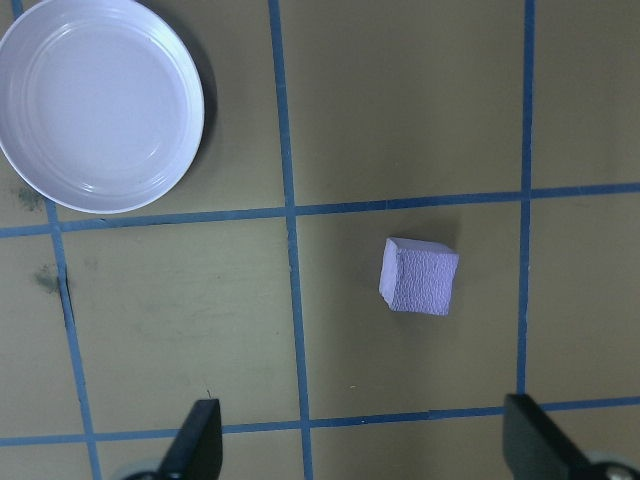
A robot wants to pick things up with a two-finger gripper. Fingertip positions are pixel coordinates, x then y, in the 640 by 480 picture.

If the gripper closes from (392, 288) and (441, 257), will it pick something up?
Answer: No

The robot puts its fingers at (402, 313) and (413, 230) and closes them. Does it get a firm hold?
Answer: Yes

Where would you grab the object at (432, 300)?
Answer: [[377, 269], [455, 277]]

